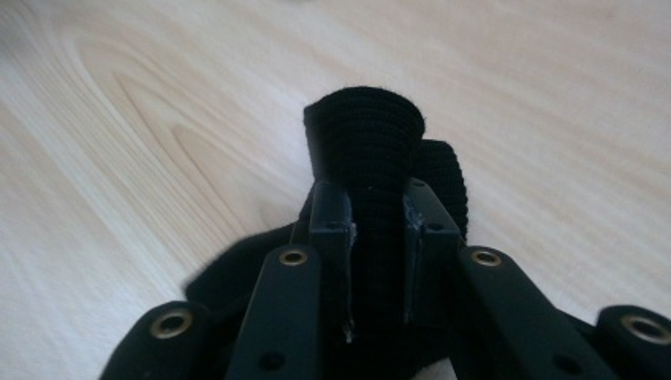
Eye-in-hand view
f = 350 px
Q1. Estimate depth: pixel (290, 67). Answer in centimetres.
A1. 17.6 cm.

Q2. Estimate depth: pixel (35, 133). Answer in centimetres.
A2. 15.3 cm.

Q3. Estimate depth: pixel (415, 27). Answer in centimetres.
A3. 19.4 cm.

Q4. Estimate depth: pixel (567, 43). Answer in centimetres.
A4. 18.8 cm.

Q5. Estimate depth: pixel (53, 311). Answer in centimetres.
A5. 11.5 cm.

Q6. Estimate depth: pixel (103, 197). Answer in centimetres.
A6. 13.7 cm.

